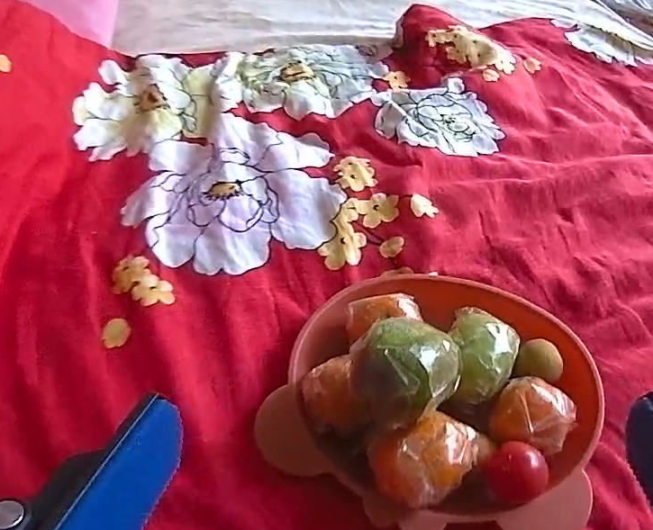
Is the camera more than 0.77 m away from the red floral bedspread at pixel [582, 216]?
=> No
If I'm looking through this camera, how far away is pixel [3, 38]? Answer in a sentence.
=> I'd estimate 0.36 m.
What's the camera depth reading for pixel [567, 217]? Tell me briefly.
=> About 0.35 m from the camera.
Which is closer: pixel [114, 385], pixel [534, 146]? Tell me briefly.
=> Pixel [114, 385].
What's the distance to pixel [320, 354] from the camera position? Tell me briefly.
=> Approximately 0.28 m.
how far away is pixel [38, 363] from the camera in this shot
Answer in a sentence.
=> It's 0.27 m away.
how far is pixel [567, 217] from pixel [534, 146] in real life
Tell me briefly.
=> Estimated: 0.10 m.
